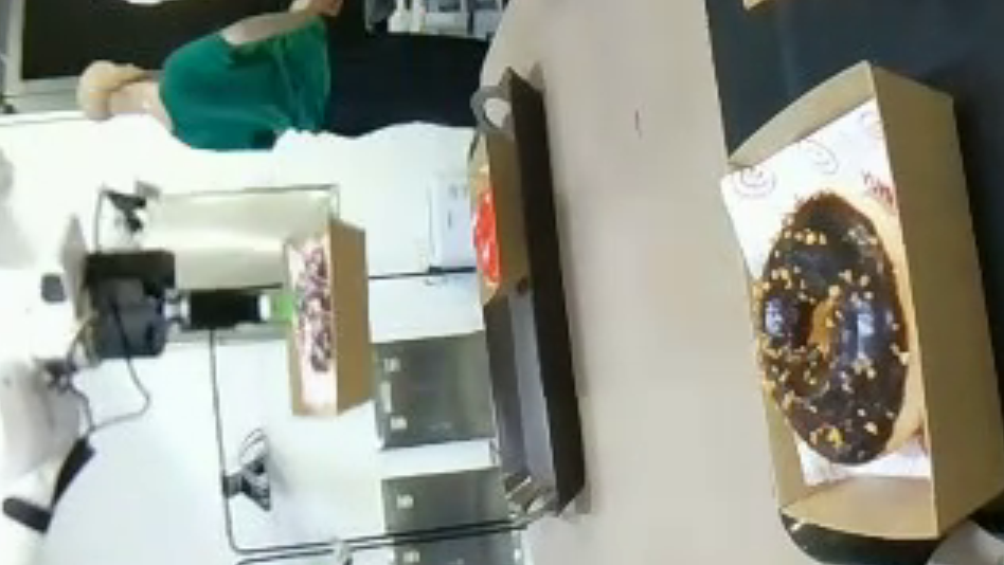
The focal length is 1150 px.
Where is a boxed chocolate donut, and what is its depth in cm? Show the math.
Location: (849, 211)
Endpoints: (826, 83), (902, 537)
Size in the image = √((902 − 826)² + (537 − 83)²) = 460 px
Actual size ≈ 14.6 cm
Distance = focal length × actual size ÷ size in the image = 1150 × 14.6 ÷ 460 = 36.5 cm
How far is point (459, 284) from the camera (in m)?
4.351
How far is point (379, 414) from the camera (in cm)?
419.2
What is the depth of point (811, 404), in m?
0.389
